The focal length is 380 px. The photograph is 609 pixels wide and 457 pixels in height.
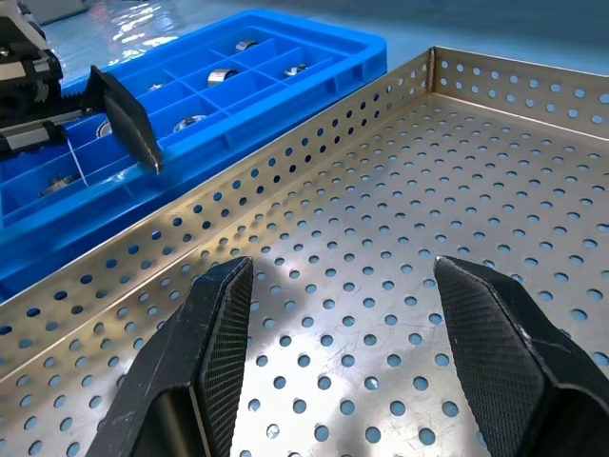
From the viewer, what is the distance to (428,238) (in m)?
0.223

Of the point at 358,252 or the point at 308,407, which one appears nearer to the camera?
the point at 308,407

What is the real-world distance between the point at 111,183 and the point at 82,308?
7.6cm

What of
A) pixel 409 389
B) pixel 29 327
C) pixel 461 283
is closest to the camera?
pixel 461 283

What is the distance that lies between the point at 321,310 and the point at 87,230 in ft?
0.468

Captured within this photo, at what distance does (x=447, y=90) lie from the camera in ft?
1.062

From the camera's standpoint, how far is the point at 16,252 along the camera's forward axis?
196 mm

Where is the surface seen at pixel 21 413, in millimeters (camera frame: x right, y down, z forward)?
(-145, 95, 189)

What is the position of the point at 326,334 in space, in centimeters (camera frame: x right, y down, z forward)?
(1.3, 5.4, 19.0)

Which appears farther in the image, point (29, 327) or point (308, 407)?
point (29, 327)

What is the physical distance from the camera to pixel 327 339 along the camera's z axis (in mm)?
189

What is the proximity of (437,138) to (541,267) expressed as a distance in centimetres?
13.3

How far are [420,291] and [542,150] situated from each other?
0.485 feet

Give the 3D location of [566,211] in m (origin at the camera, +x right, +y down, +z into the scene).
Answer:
(0.156, -0.010, 0.217)

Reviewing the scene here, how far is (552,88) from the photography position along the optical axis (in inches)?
10.37

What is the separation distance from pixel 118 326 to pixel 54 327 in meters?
0.035

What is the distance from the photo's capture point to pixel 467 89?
309 millimetres

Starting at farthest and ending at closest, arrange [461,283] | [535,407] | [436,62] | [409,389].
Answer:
[436,62], [409,389], [461,283], [535,407]

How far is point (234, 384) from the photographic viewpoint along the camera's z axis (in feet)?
0.257

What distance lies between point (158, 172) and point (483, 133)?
0.775 ft

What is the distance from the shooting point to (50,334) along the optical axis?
0.211m

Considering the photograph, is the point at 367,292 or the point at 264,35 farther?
the point at 264,35

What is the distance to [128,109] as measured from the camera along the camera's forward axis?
0.192m
